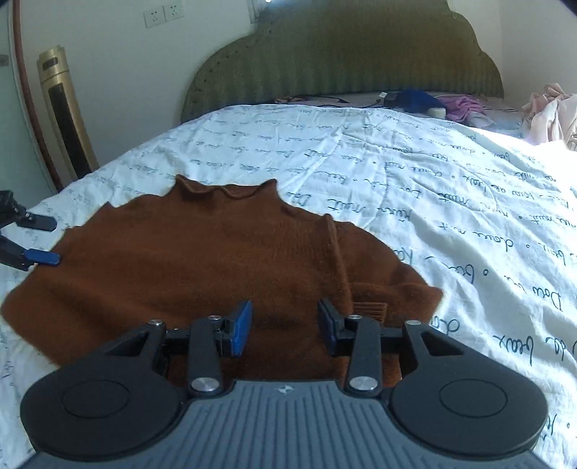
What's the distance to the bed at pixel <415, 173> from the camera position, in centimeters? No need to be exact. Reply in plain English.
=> The distance from the camera to the bed at pixel <415, 173> is 35cm.
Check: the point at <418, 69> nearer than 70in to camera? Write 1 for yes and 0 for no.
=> 1
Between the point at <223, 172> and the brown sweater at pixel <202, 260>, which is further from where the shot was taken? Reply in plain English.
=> Comparing the brown sweater at pixel <202, 260> with the point at <223, 172>, the object at greater depth is the point at <223, 172>.
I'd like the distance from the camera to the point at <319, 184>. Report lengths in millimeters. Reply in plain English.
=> Seen from the camera, the point at <319, 184> lies at a depth of 354mm.
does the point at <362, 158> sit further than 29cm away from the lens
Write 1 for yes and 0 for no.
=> 1
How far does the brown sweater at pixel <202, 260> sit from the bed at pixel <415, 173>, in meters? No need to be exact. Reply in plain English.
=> The segment joining the bed at pixel <415, 173> and the brown sweater at pixel <202, 260> has a length of 0.31m.
